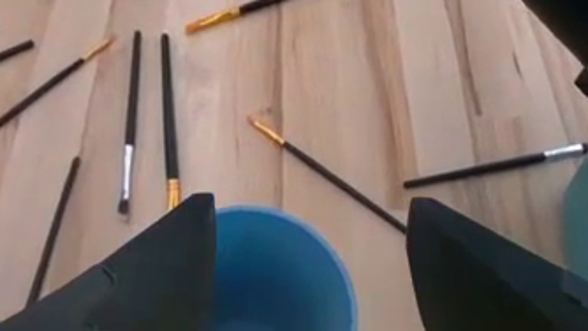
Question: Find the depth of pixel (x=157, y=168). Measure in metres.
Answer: 0.380 m

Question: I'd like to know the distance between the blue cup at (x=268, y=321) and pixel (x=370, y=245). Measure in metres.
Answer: 0.082 m

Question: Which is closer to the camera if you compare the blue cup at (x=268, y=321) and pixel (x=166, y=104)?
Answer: the blue cup at (x=268, y=321)

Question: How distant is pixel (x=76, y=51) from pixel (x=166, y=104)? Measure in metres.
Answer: 0.088 m

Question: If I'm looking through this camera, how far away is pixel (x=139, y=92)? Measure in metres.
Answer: 0.408 m

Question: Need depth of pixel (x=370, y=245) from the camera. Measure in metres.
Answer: 0.366 m

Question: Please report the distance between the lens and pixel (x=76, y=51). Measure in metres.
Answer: 0.420 m

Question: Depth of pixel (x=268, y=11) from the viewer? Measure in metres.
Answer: 0.455 m

